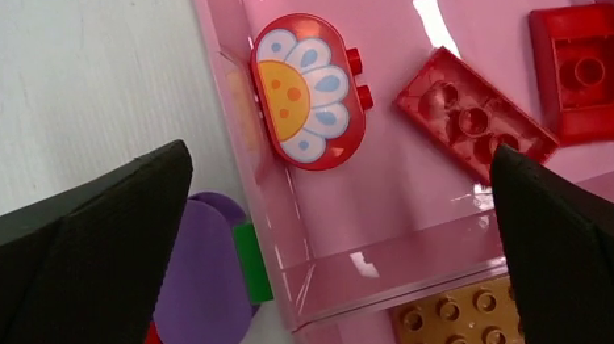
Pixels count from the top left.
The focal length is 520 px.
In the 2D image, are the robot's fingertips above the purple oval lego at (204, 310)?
Yes.
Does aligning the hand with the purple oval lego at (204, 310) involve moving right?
No.
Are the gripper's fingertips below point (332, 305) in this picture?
No.
